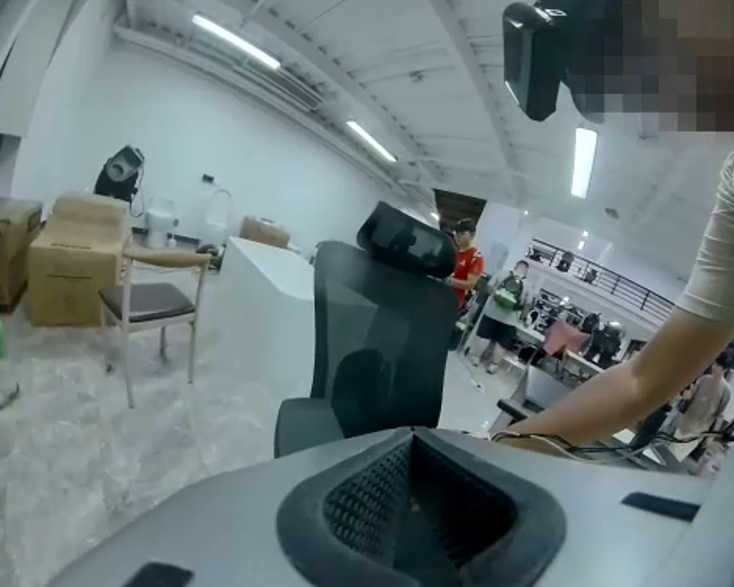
How far does the spot at x=235, y=191 lie from the point of view of this shot? No need to be exact.

3.60 m

Farther one, the spot at x=215, y=420 or the spot at x=412, y=193?

the spot at x=412, y=193

Which would the camera see as farther away: the spot at x=346, y=254 or the spot at x=301, y=352?

the spot at x=301, y=352

Report the depth value at the spot at x=329, y=390. No need to be exact.

0.58 m

Find the depth of the spot at x=337, y=282. No need to be exact.

0.65 m

Distance between the spot at x=235, y=191 and the spot at x=329, y=390 please
No need to be exact.

4.13 m

